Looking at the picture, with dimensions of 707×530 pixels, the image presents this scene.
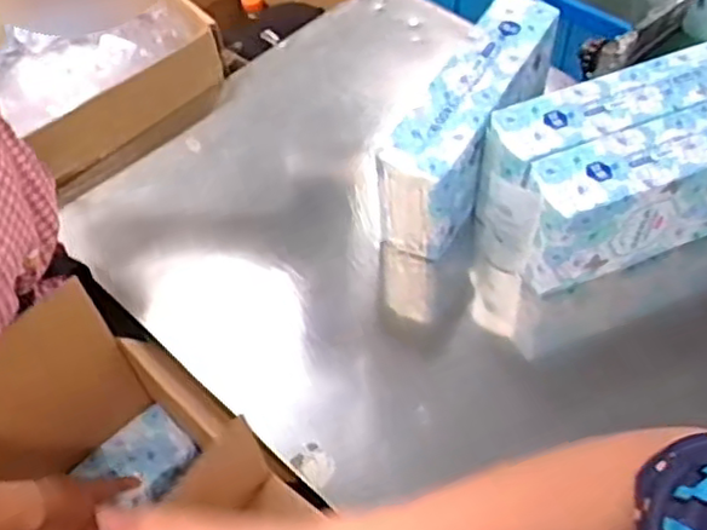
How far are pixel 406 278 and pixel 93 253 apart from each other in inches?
16.56

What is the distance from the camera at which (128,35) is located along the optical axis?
1257mm

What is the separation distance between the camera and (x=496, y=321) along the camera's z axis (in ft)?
3.556

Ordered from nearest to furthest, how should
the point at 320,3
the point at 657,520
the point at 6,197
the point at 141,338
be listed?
the point at 657,520 → the point at 6,197 → the point at 141,338 → the point at 320,3

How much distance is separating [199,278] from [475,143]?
405 millimetres

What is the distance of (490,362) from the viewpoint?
0.938 metres

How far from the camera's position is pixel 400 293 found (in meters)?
1.087

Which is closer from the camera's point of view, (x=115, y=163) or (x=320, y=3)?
(x=115, y=163)

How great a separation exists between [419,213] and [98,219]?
1.408 ft

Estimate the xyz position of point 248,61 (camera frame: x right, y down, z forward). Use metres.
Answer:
(-0.166, -0.324, 1.236)

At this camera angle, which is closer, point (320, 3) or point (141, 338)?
point (141, 338)

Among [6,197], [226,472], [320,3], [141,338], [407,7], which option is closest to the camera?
[226,472]

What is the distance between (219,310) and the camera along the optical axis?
1046 mm

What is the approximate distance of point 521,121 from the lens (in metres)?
0.899

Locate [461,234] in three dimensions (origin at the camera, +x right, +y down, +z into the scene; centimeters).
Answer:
(14.6, -4.2, 103.6)

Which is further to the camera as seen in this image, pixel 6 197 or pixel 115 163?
pixel 115 163

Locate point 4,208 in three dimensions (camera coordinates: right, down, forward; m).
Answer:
(-0.330, -0.053, 0.749)

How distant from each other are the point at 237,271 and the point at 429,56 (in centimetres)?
45.4

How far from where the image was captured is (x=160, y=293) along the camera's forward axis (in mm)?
1045

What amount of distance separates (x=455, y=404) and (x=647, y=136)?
1.270ft

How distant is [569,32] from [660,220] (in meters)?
0.875

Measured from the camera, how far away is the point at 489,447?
2.986 ft

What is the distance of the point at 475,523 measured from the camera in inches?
19.29
